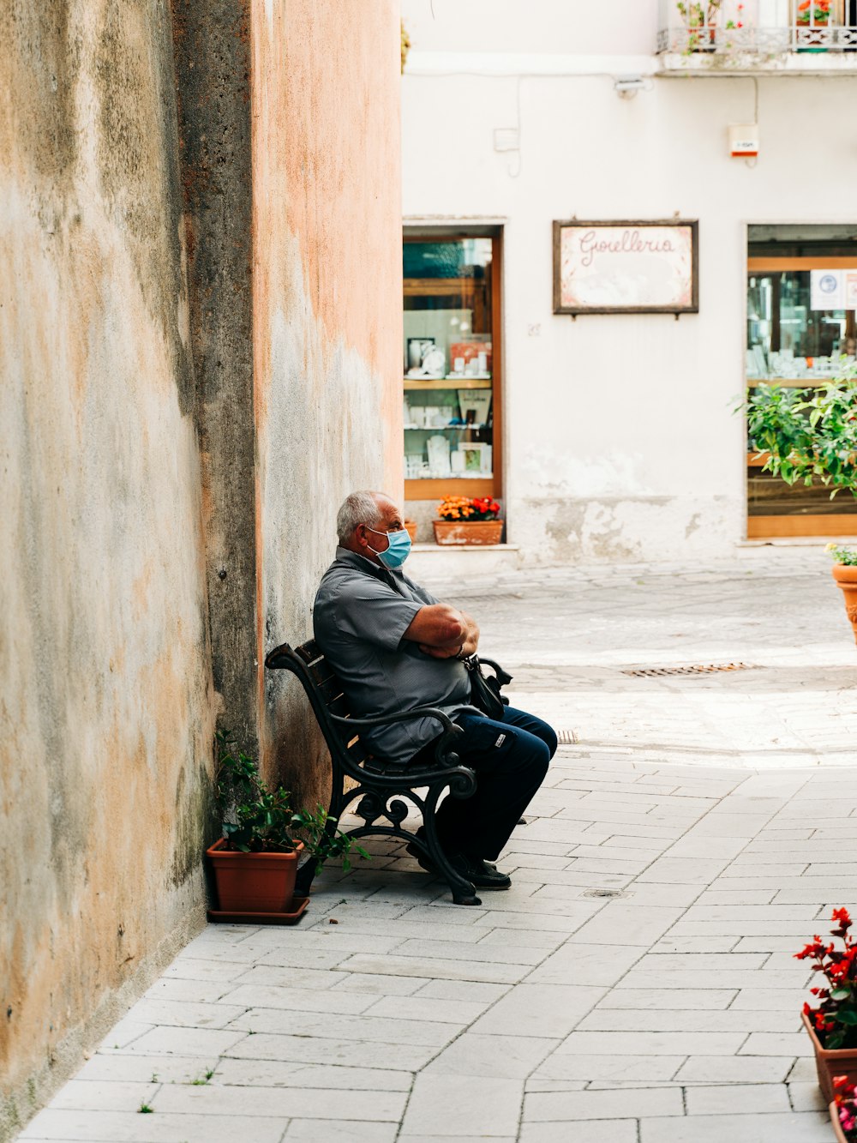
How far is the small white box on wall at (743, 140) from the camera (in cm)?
1590.6
